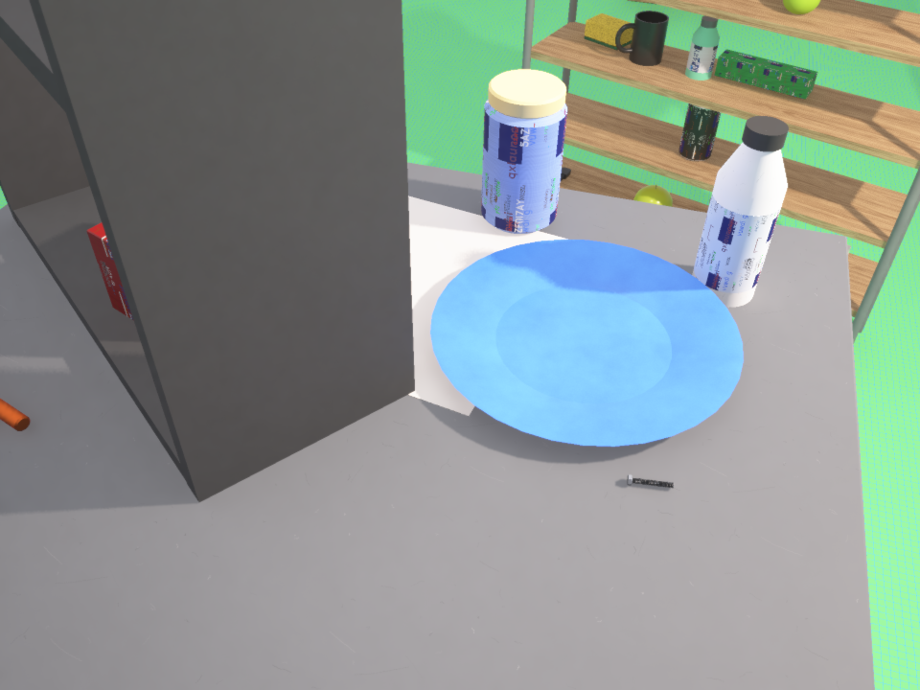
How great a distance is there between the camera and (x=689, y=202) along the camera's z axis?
6.303 feet

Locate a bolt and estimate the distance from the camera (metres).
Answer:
[648,482], 0.550 metres

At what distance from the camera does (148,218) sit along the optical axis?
0.406 m

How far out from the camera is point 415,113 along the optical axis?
2.606 m

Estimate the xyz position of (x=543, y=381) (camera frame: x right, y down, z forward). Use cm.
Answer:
(6.1, 2.7, 61.8)

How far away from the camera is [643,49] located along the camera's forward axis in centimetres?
166.3

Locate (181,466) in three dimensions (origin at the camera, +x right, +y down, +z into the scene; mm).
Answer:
(-177, 77, 536)

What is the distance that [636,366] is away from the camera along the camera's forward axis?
631 mm

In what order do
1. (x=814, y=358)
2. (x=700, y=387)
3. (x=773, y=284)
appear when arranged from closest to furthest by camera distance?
(x=700, y=387), (x=814, y=358), (x=773, y=284)

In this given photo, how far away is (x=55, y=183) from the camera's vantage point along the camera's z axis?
0.761 meters

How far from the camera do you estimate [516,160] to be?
70.8 cm

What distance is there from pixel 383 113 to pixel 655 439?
27.5 centimetres

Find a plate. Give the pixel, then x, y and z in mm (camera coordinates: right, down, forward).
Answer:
(586,342), at (98, -2, 651)

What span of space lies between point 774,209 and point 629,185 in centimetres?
137.6

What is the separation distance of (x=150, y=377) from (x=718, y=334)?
16.52 inches

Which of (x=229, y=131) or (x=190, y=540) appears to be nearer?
(x=229, y=131)

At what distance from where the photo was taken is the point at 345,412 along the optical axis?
580mm

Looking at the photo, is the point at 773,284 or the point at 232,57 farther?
the point at 773,284

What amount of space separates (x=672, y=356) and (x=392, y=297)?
229 millimetres
